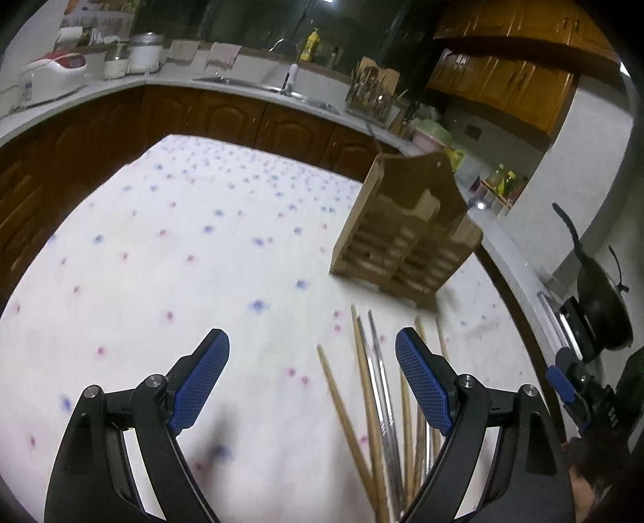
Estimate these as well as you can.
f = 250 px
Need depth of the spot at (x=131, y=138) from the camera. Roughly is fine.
Maybe 95 centimeters.
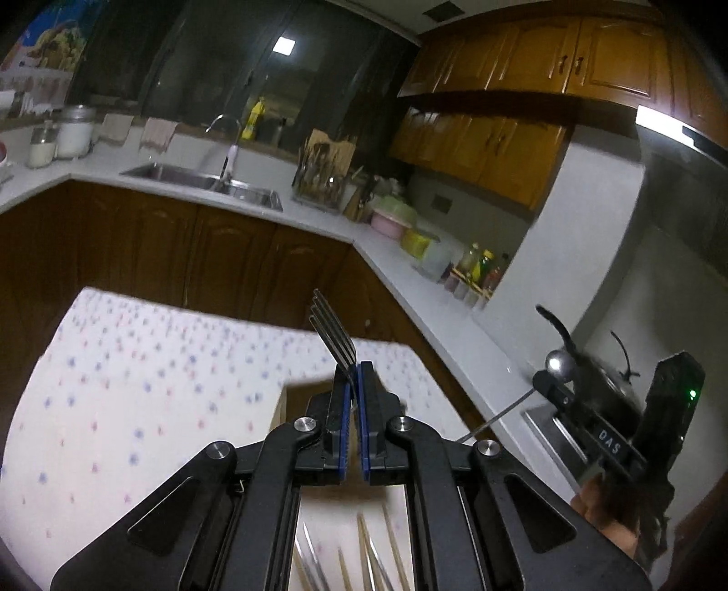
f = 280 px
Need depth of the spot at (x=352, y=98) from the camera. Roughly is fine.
Maybe 151 centimeters.
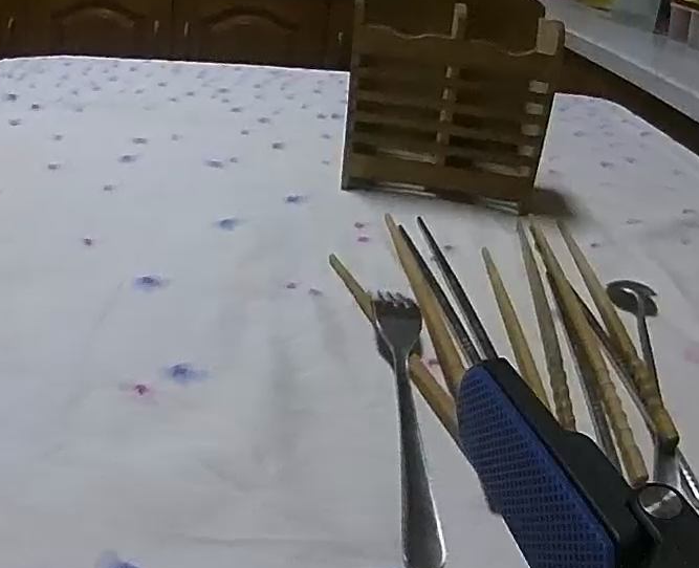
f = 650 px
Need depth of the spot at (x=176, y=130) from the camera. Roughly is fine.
Maybe 50 centimeters.
